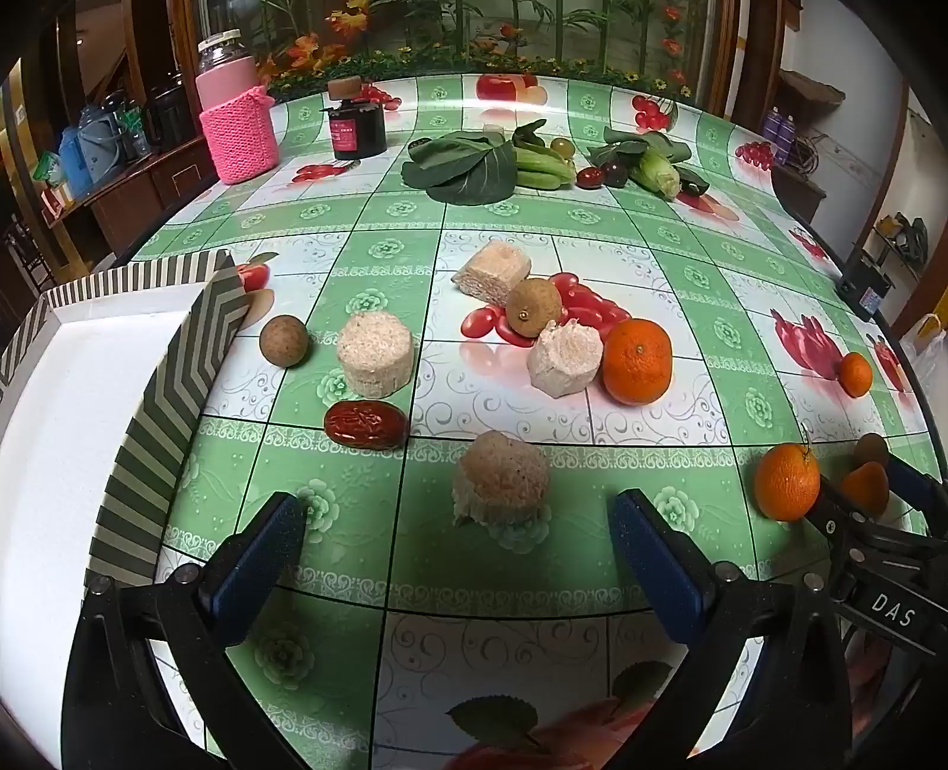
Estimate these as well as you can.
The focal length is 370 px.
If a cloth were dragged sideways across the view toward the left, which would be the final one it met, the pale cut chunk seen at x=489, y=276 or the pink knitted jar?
the pink knitted jar
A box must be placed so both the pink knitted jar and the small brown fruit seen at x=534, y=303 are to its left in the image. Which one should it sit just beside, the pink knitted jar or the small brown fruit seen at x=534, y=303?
the small brown fruit
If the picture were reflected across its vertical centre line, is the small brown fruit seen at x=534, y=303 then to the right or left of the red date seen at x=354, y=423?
left
